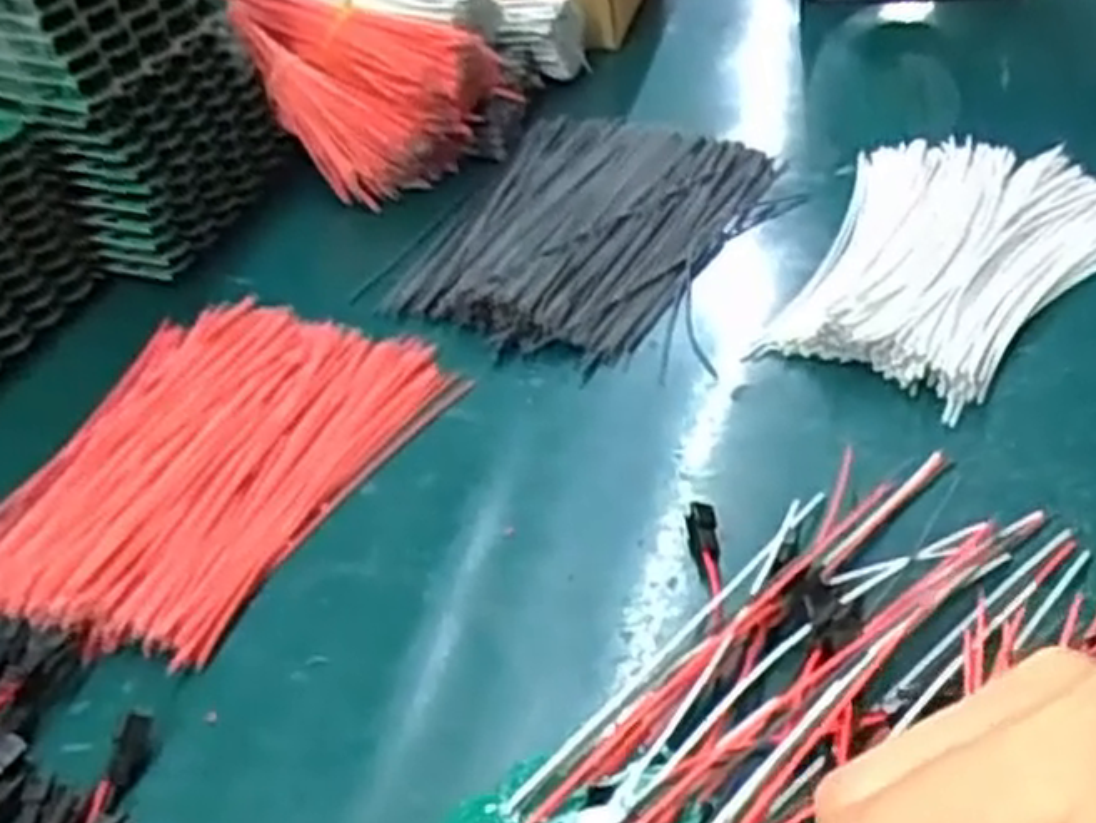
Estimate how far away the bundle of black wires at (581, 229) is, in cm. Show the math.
Edge pixels: (387, 309), (777, 167)
Real size: about 16.9 cm
Size in the image = sqrt((777 - 387)^2 + (309 - 167)^2) = 415 px
Focal length: about 1260 px
Distance = focal length * real size / size in the image = 1260 * 16.9 / 415 = 51.3 cm
